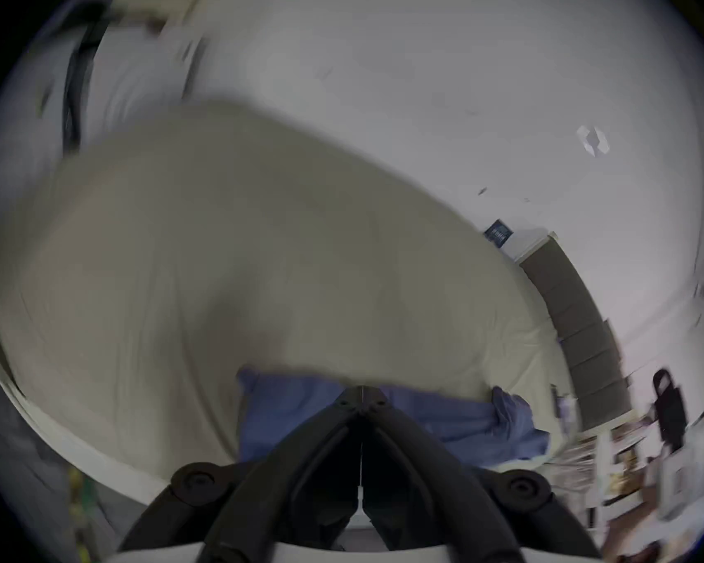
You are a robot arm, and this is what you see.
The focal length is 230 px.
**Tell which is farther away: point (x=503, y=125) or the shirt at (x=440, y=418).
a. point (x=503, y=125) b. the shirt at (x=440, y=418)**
a.

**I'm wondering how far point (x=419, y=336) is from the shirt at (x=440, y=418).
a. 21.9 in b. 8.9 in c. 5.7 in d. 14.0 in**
c.

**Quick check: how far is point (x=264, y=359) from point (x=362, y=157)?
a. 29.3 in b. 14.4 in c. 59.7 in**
a.

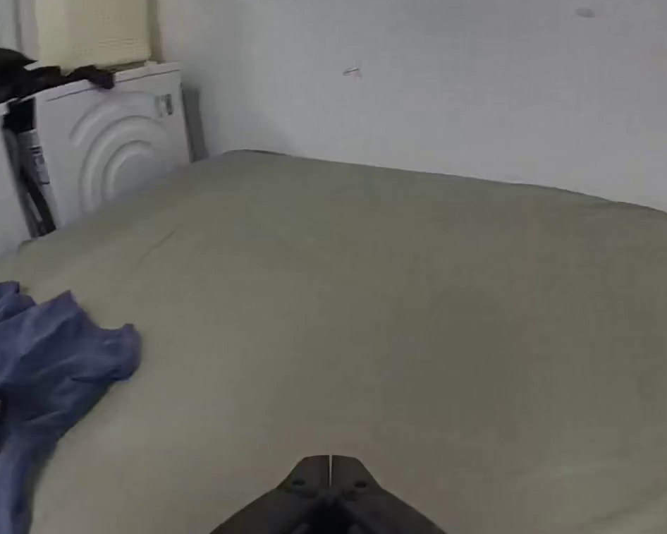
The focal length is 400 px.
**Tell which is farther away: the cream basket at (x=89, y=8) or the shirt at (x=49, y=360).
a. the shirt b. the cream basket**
b.

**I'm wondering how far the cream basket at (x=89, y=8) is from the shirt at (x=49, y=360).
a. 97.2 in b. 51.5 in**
b.

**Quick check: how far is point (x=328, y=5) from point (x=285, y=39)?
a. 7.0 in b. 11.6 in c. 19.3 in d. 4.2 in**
a.

